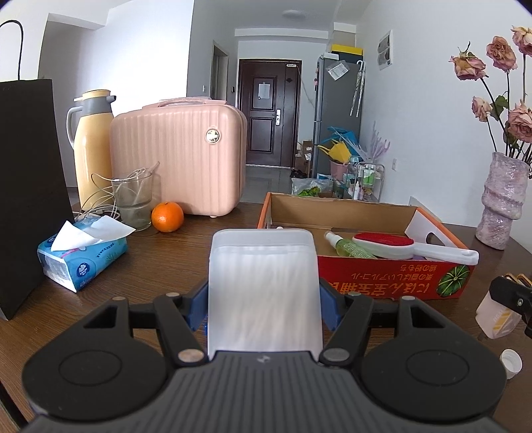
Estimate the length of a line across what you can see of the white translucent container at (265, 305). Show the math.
True span ≈ 5.7 cm
Edges: (208, 293), (319, 294)
Span in pixels = √((319 − 208)² + (294 − 293)²) = 111 px
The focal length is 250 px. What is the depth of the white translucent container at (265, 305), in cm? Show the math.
Depth = focal length × true span ÷ span in pixels = 250 × 5.7 ÷ 111 = 12.8 cm
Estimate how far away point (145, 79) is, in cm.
228.4
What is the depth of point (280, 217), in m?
0.501
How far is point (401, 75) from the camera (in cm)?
143.7
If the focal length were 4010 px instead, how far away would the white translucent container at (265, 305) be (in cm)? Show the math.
Depth = focal length × true span ÷ span in pixels = 4010 × 5.7 ÷ 111 = 205.9 cm
